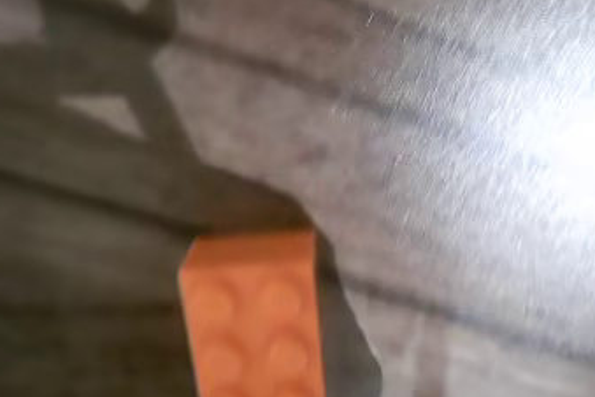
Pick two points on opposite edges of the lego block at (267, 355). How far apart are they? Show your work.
Physical size ≈ 2.0 cm
Endpoints: (194, 361), (320, 352)
Size in pixels = √((320 - 194)² + (361 - 352)²) = 126 px
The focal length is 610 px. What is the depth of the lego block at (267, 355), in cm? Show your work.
Depth = focal length × physical size / size in pixels = 610 × 2.0 / 126 = 9.7 cm
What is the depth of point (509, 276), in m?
0.104
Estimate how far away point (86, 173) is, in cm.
9.6
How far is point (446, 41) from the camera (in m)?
0.092
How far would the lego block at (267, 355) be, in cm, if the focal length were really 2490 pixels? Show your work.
Depth = focal length × physical size / size in pixels = 2490 × 2.0 / 126 = 39.5 cm
